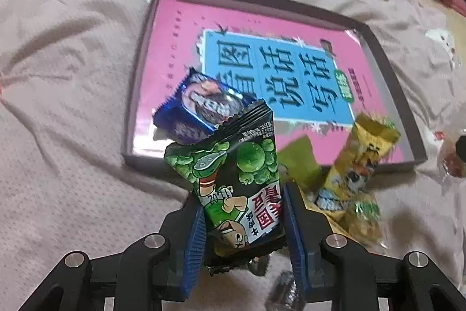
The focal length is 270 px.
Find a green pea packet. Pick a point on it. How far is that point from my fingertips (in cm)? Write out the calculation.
Where the fingertips would meet: pixel (248, 190), depth ≈ 13.1 cm
Green pea packet: pixel (231, 168), depth ≈ 10.6 cm
Forward = object depth − fingertip depth = 10.6 − 13.1 = -2.5 cm
Right of the fingertips ≈ -0.7 cm
Down from the fingertips ≈ -1.5 cm
Total distance = √(forward² + right² + down²) = √((-2.5)² + (-0.7)² + (-1.5)²) = 3.0 cm
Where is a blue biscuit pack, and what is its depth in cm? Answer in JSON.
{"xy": [201, 102], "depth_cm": 21.2}
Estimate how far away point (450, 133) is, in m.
0.175
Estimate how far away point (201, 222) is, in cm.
9.4
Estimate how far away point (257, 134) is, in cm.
11.1
